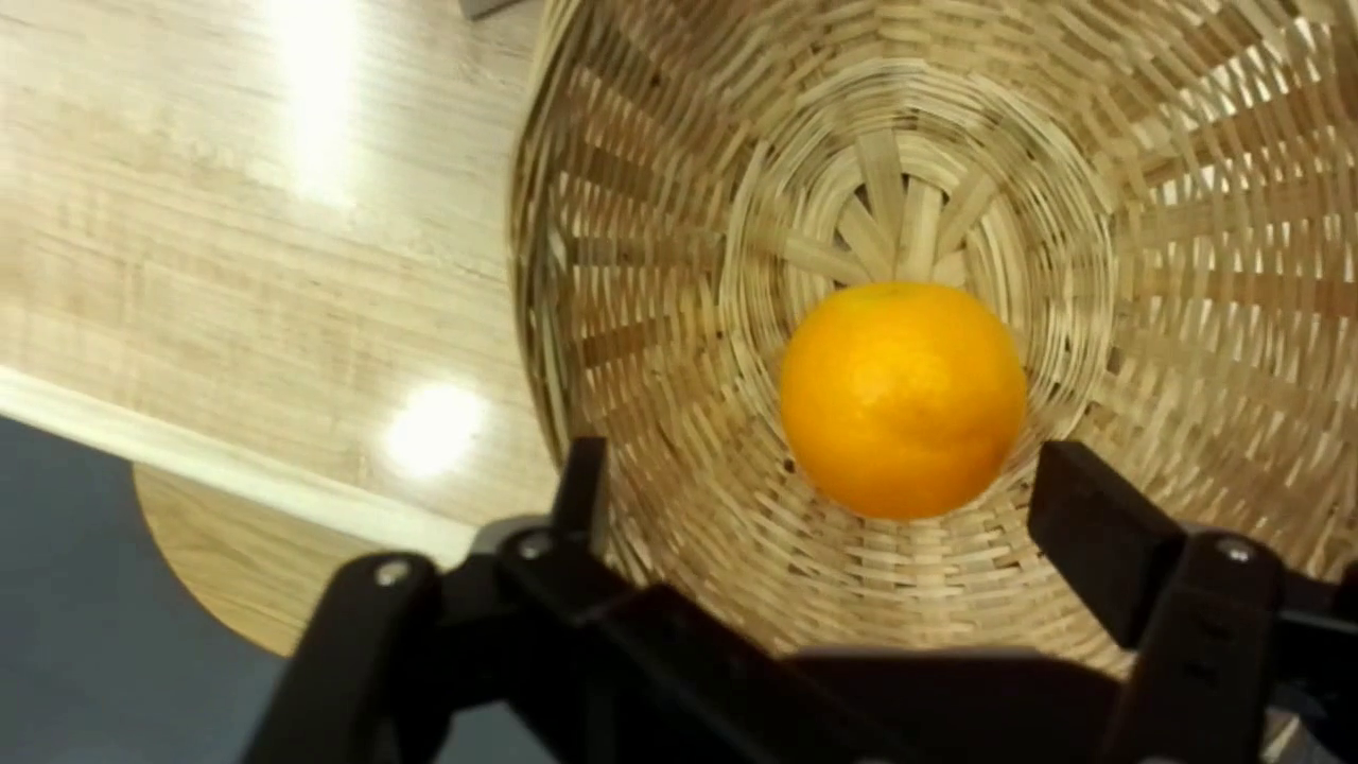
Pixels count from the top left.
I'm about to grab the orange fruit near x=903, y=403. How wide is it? about 54 millimeters
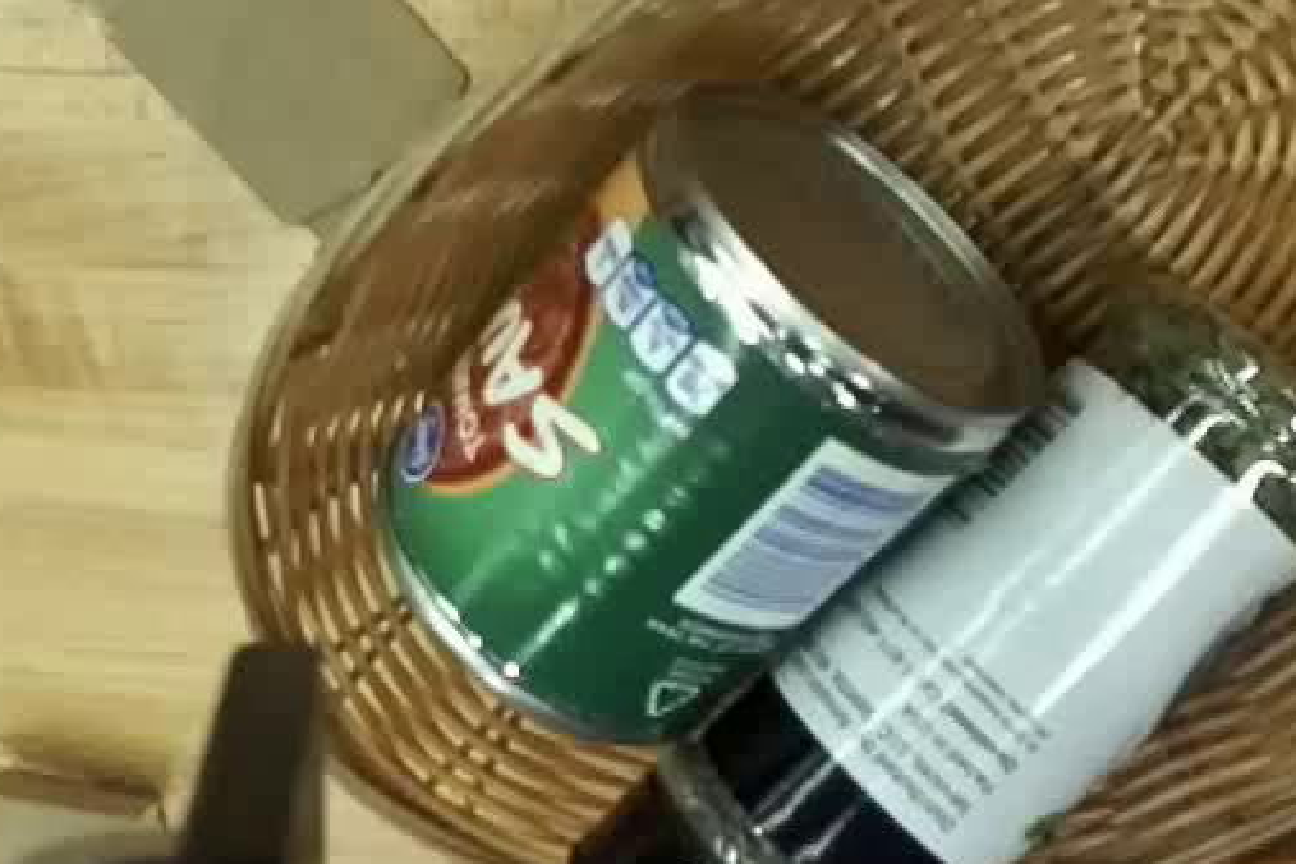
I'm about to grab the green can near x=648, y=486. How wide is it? about 61 millimeters
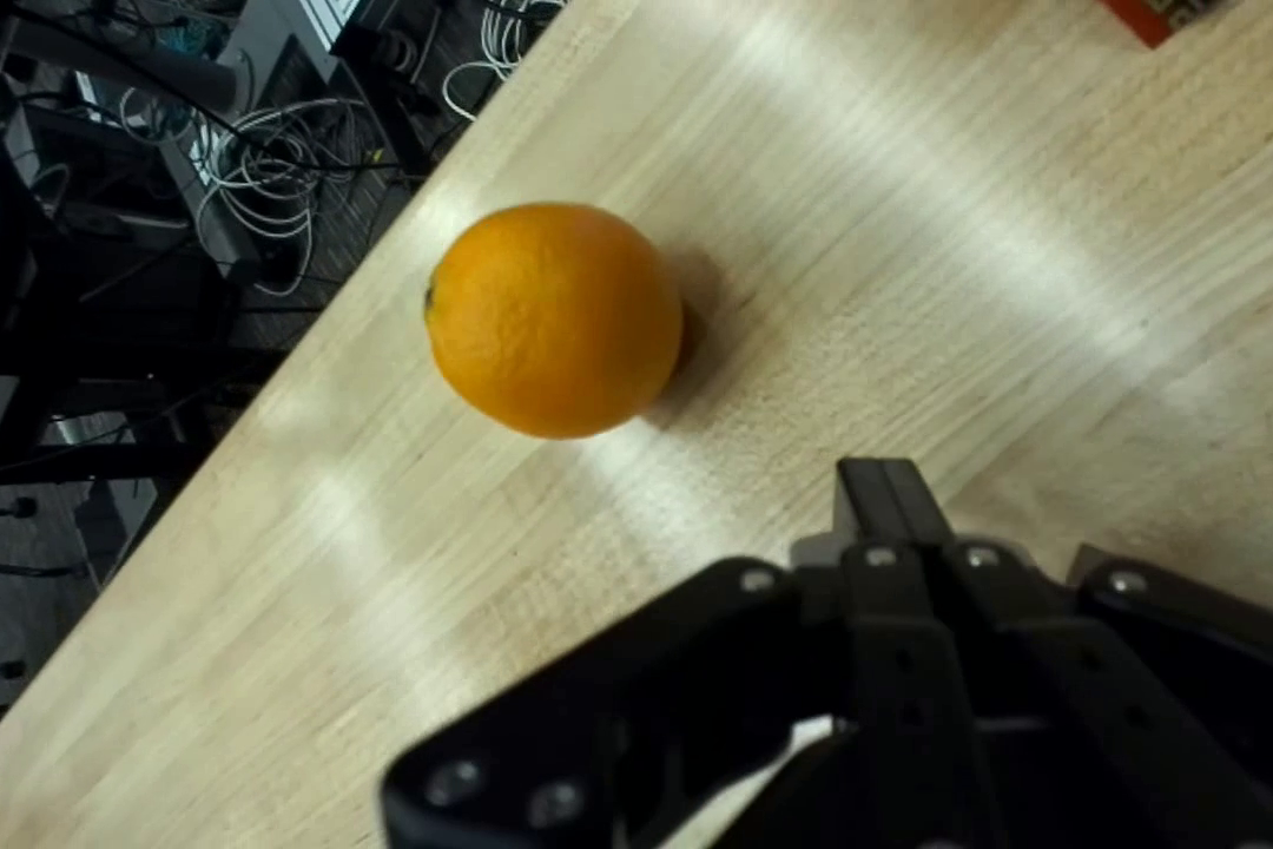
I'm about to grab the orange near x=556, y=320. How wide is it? about 57 millimeters
